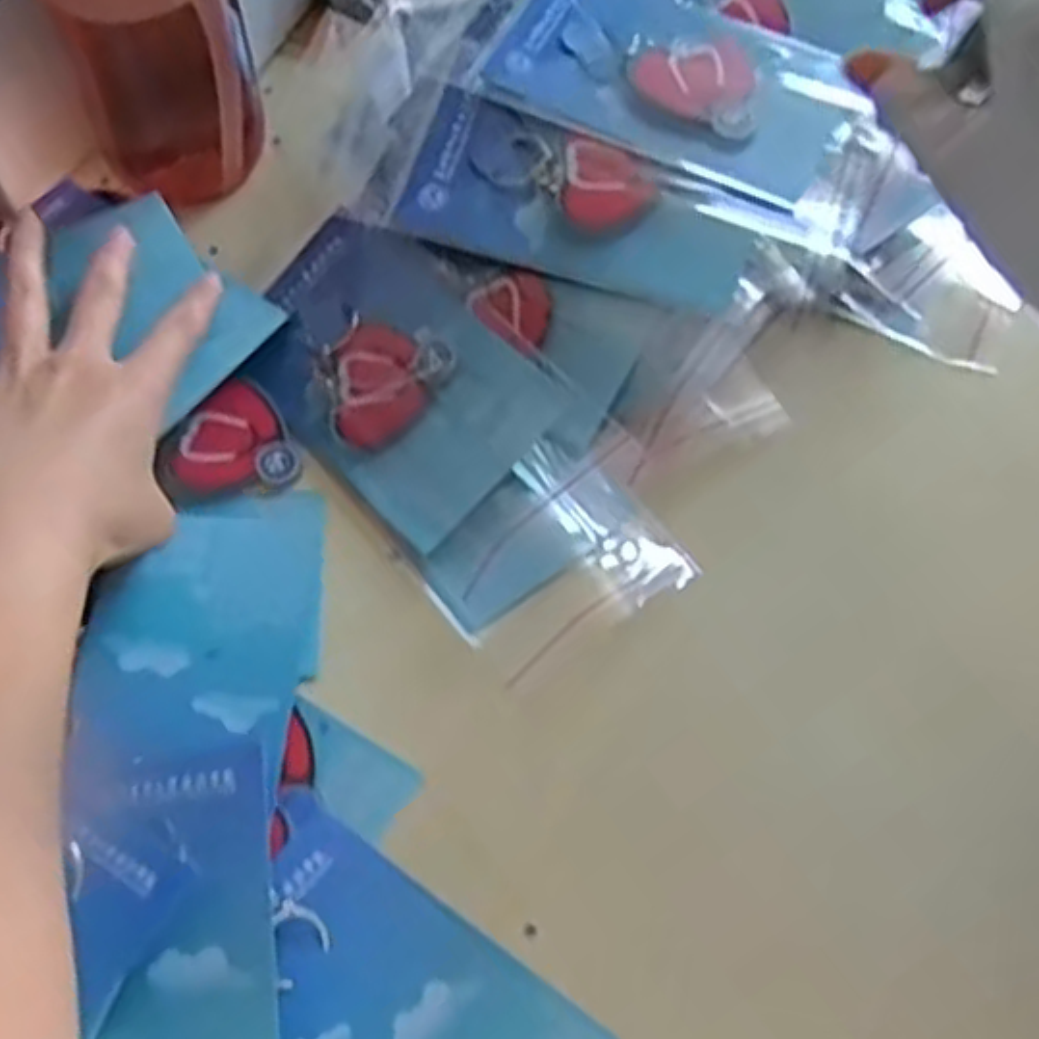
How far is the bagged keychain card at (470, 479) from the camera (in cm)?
43.4
